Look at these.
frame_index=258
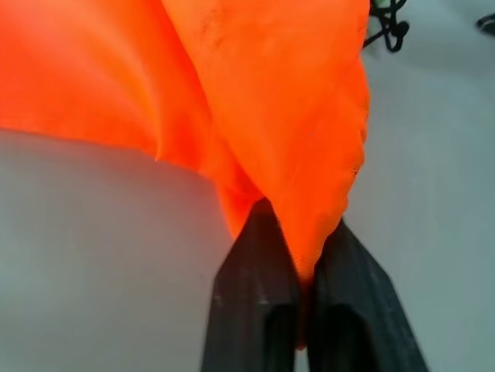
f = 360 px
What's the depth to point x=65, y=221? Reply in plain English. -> Its depth is about 99 millimeters.
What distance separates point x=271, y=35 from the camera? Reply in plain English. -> Around 86 millimeters.
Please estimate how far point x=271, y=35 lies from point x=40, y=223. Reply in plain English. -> The distance is about 79 millimeters.
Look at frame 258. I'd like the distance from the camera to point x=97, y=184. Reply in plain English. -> Around 103 millimeters.
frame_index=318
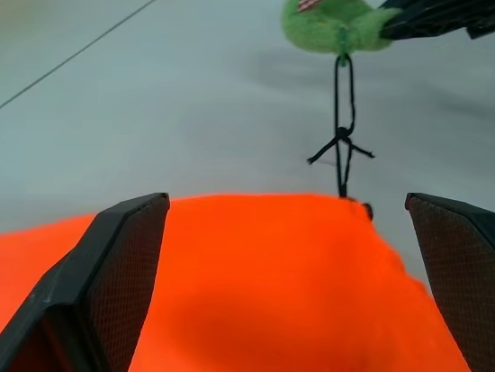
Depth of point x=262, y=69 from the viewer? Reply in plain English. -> About 265 millimeters.
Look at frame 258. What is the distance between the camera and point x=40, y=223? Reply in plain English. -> That's 97 millimeters.
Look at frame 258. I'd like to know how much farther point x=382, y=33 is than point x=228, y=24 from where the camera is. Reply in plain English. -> 84 millimeters more distance.
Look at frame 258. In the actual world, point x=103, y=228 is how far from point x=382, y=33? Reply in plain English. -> 154 millimeters or so.
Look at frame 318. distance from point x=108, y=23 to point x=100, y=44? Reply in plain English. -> Approximately 33 millimeters.
